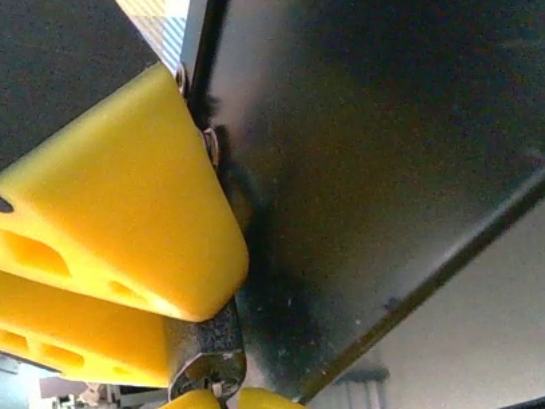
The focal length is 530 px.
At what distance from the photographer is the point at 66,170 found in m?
0.070

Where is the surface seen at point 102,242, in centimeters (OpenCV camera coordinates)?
(-2.4, 0.5, 7.3)

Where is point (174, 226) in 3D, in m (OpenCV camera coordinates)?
(-0.016, 0.003, 0.082)

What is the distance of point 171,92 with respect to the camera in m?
0.083

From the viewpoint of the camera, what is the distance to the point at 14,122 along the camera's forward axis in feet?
0.234

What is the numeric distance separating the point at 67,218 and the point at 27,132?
0.53 inches

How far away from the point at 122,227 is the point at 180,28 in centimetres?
68.6

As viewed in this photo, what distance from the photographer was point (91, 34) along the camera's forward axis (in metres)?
0.086

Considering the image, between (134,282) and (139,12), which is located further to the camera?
(139,12)

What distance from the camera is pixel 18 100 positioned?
7.4cm

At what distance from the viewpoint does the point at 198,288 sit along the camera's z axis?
84 mm

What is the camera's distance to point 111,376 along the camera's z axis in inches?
4.49

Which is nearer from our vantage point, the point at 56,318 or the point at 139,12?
the point at 56,318

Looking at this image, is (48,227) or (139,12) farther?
(139,12)

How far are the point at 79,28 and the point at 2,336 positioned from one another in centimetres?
7.2

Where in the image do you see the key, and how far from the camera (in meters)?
(225, 388), 0.090 meters

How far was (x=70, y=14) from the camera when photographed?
3.45 inches
